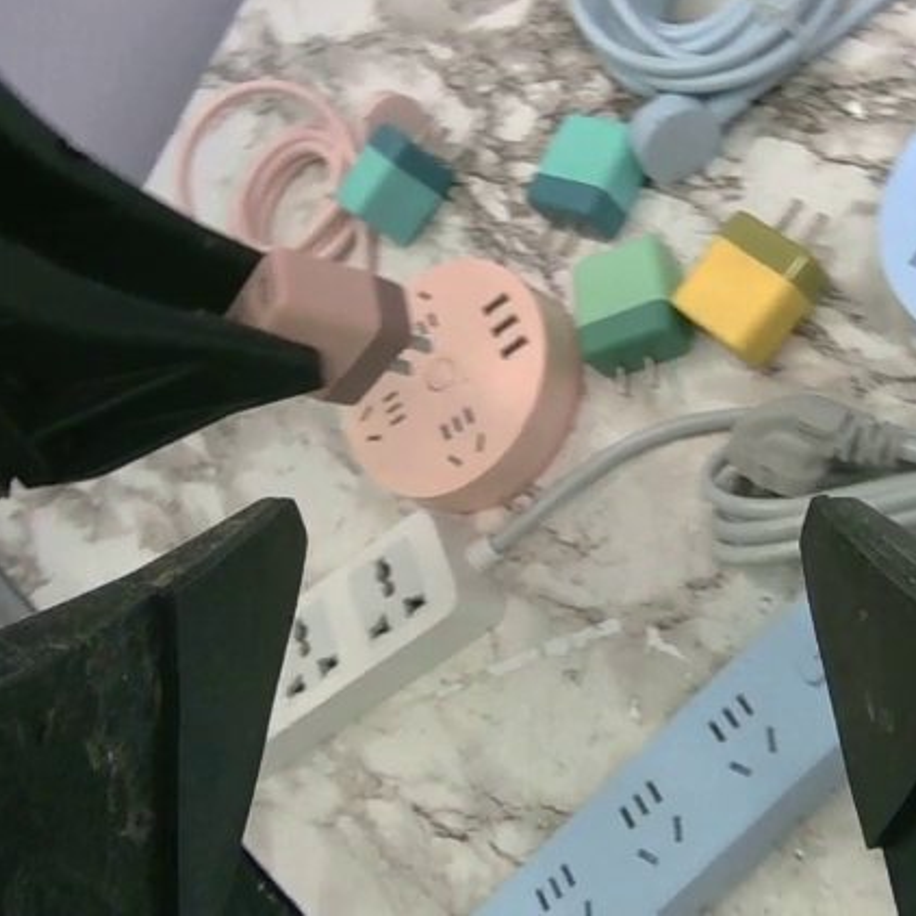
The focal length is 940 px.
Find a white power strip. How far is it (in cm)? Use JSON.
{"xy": [402, 606], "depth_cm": 37.5}
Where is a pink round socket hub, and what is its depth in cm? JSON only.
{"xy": [459, 426], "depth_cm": 39.1}
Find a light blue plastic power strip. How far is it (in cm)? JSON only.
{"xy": [741, 769], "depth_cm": 29.0}
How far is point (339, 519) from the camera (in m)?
0.449
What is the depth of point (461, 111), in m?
0.492
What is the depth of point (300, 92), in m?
0.549
